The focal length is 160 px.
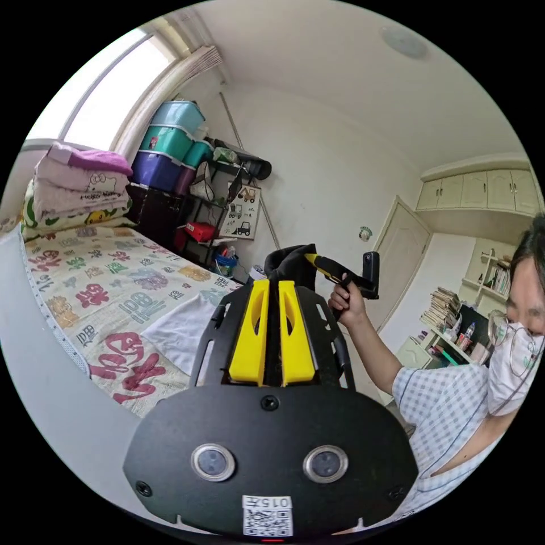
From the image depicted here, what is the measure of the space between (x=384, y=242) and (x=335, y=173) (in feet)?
4.446

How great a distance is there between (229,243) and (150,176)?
52.95 inches

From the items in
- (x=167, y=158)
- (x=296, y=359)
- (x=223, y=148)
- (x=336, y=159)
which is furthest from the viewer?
(x=336, y=159)

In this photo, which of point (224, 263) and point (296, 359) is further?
point (224, 263)

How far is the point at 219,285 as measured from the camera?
3.422ft

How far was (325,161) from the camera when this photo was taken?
6.161ft

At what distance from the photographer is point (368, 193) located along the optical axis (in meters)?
1.997

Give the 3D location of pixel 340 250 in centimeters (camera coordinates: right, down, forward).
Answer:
(103.5, -42.6, 230.1)

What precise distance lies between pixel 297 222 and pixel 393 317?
8.465 ft

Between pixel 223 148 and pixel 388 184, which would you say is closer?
pixel 223 148

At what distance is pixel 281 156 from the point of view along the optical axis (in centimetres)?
188.0

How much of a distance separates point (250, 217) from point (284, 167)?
87.6 cm

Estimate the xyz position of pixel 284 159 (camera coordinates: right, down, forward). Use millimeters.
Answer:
(150, -1672, 1896)

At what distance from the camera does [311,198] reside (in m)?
2.069

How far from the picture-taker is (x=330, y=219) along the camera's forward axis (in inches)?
84.91

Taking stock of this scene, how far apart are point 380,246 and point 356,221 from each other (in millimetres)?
627

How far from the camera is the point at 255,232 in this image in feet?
7.350

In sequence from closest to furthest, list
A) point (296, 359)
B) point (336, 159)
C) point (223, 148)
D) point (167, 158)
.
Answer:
point (296, 359), point (167, 158), point (223, 148), point (336, 159)

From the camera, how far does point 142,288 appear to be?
2.034ft

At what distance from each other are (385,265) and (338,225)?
1.148 metres

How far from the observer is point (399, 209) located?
6.738ft

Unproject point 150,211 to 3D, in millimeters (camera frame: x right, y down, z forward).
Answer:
(-1340, -723, 1336)

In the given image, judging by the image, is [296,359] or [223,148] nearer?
[296,359]
